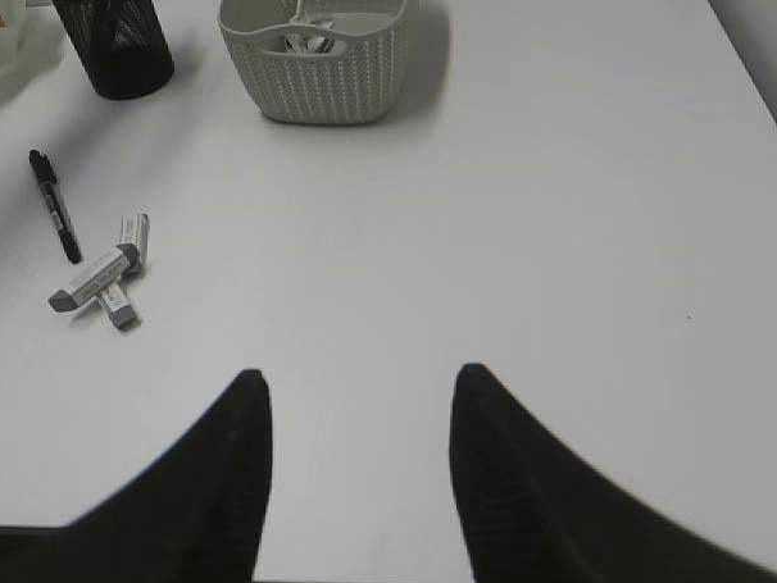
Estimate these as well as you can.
From the hand camera's perspective, the basket @ [348, 83] is offset from the gripper centerline by 1.3 cm up.
Measured left/right from the fingertips, the basket @ [348, 83] sits 0.4 cm to the left.
The approach-axis offset between the TCP and the eraser @ [123, 256] is 30.1 cm.
Laterally, the eraser @ [123, 256] lies away from the gripper tips by 15.6 cm to the left.
In the pointing direction, the distance still to close between the jaws and the basket @ [348, 83] is 40.9 cm.
